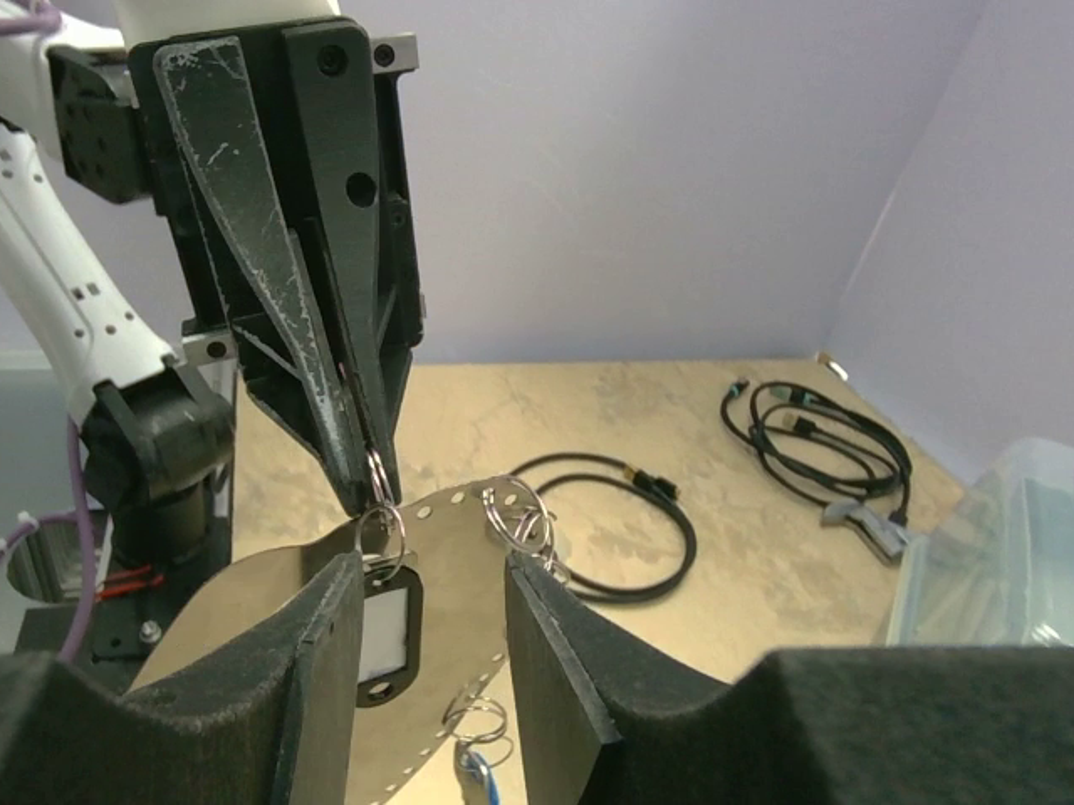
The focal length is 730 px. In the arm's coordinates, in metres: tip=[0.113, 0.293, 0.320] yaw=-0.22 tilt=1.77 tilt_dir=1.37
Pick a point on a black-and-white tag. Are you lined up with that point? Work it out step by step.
Black-and-white tag: pixel (386, 629)
Going straight down, the gripper lands at: (418, 668)
Error right in the image ≈ -0.008 m
Error up in the image ≈ 0.005 m
Image right, in the arm's axes = (cos(yaw), sin(yaw)) = (cos(-0.22), sin(-0.22)) = (0.976, -0.218)
Image up, in the arm's axes = (-sin(yaw), cos(yaw)) = (0.218, 0.976)
Move = error right · image right + error up · image up = -0.008 · (0.976, -0.218) + 0.005 · (0.218, 0.976) = (-0.007, 0.007) m
New position = tip + move = (0.113, 0.293) + (-0.007, 0.007) = (0.106, 0.300) m
Distance to move = √((-0.007)² + 0.007²) = 0.010 m
Lined up (within 0.02 m)? 0.010 < 0.02, so yes
